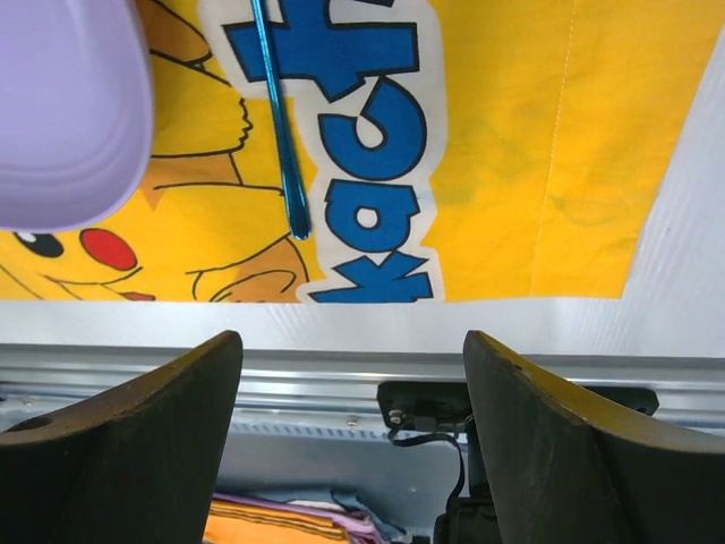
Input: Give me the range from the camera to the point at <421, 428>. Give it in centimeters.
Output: 37.7 centimeters
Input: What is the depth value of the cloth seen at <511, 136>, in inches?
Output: 6.8 inches
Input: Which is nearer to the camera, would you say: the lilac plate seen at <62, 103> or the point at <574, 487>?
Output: the point at <574, 487>
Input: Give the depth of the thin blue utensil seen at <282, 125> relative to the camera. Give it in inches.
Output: 7.1 inches
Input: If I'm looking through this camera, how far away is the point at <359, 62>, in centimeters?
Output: 15.7 centimeters
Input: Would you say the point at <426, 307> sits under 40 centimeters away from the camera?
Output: yes
